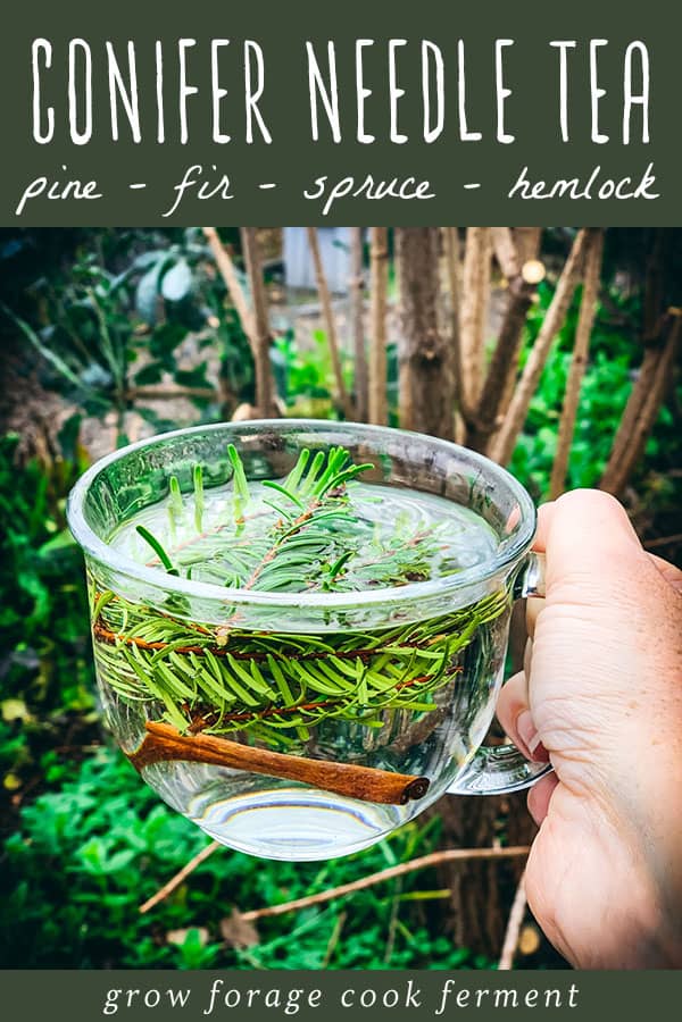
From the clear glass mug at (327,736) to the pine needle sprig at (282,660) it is 2.2 cm.
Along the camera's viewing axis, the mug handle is 39.8 cm out.
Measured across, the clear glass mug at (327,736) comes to 10.2 cm.
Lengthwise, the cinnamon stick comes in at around 6.5 cm.
